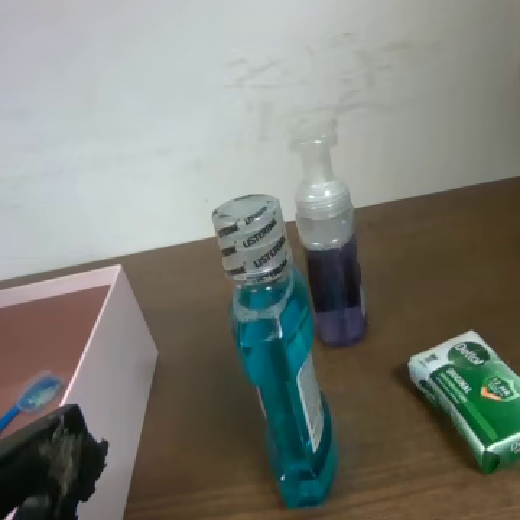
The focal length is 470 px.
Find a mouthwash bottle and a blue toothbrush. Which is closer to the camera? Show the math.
Mouthwash bottle: pixel (269, 309), depth ≈ 21.3 cm
Blue toothbrush: pixel (42, 392), depth ≈ 38.9 cm
Depths: 21.3 < 38.9
Answer: mouthwash bottle
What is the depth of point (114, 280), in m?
0.36
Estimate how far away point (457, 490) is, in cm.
26.2
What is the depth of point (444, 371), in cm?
30.2
